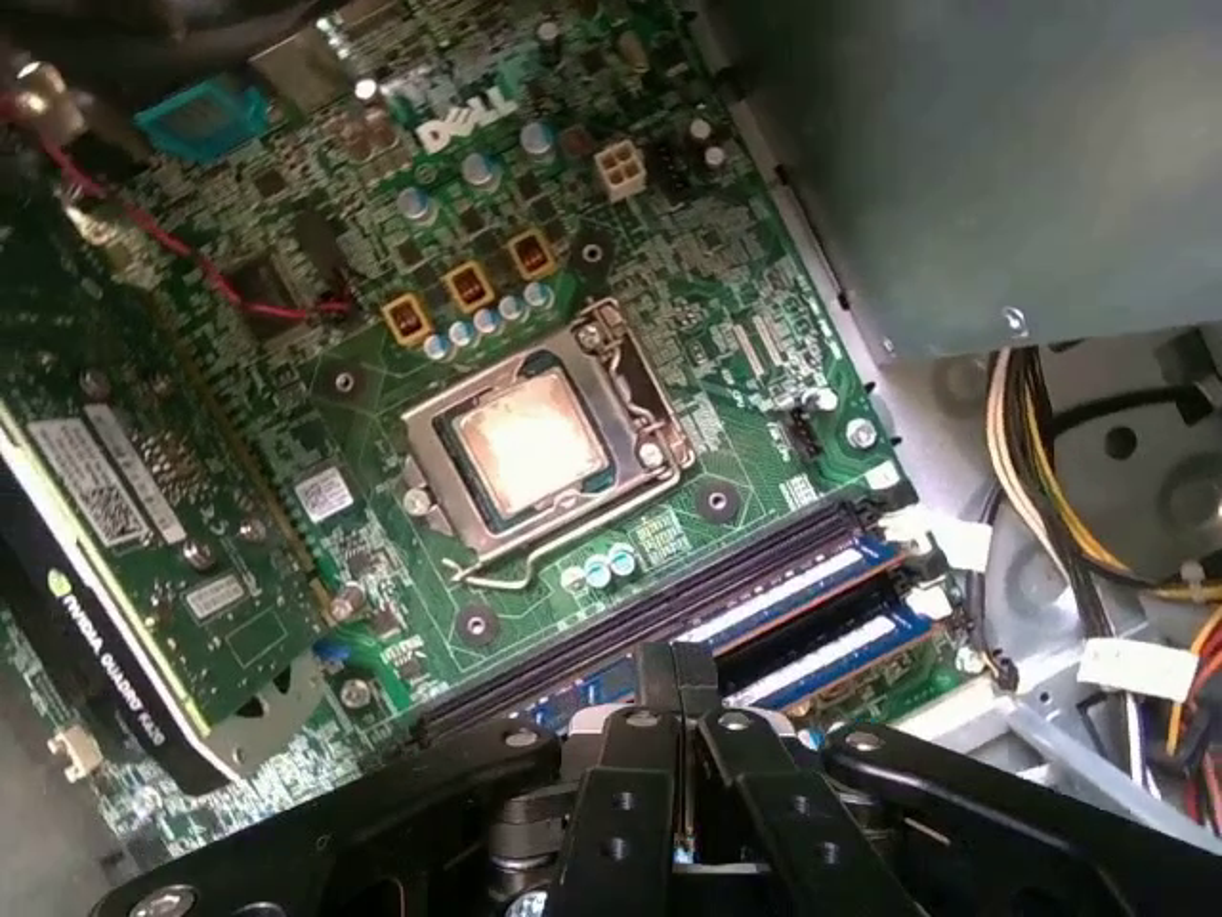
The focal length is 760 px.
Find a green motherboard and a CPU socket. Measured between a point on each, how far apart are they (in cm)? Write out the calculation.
Green motherboard: at (489, 234), depth ≈ 20.1 cm
CPU socket: at (562, 438), depth ≈ 20.1 cm
Gap across the image ≈ 5.8 cm
Depth gap = 20.1 - 20.1 = 0.0 cm
Straight-line distance = sqrt(gap across the image^2 + depth gap^2) = sqrt(5.8^2 + 0.0^2) = 5.8 cm
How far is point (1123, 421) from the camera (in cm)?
21.9
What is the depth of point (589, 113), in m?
0.20
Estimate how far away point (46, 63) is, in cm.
12.8
